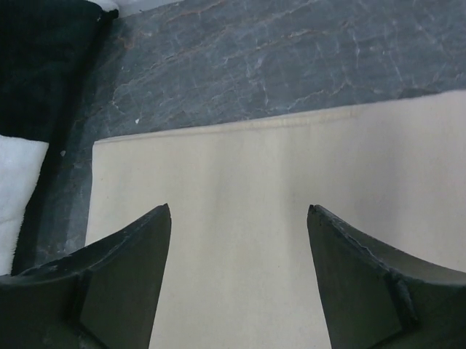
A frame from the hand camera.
Tell me the sideways offset of the beige cloth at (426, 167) relative to the end effector.
a) right by 12.1 centimetres b) left by 12.1 centimetres
Answer:
a
